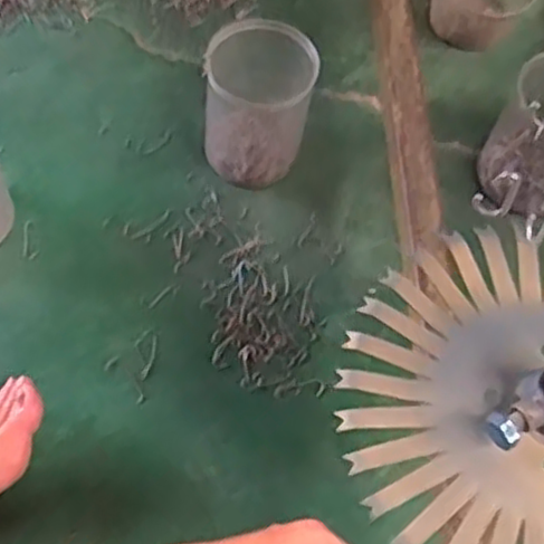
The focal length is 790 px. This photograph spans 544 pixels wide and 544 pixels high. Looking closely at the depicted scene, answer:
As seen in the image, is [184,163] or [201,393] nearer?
[201,393]

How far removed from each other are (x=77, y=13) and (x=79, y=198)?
24.8 centimetres

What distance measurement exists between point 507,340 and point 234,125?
1.470 ft

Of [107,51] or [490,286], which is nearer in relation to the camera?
[490,286]

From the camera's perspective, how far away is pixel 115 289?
746 mm

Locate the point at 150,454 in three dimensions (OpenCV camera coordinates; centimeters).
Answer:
(-10.5, 15.7, 68.3)

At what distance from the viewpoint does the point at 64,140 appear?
81.6 centimetres

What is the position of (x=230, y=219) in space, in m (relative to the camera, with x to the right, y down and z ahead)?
(-0.041, -0.053, 0.791)

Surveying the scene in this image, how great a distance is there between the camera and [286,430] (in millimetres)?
698

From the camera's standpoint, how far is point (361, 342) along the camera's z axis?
43.0cm

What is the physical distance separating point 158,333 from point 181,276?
62 millimetres

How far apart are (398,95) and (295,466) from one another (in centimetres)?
32.5

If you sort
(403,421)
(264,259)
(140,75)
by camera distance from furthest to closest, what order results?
1. (140,75)
2. (264,259)
3. (403,421)

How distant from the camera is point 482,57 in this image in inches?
36.49

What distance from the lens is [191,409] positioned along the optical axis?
0.705 m

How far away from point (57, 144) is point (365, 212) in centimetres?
32.7

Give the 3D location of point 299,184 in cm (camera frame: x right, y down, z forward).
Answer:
(2.9, -9.0, 81.5)

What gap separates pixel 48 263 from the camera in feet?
2.460

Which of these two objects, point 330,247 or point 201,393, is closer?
point 201,393

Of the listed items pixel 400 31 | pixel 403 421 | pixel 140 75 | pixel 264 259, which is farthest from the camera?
pixel 140 75

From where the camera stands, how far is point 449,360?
428mm

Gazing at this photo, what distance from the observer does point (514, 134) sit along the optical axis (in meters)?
0.815

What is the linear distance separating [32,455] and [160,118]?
0.371 m
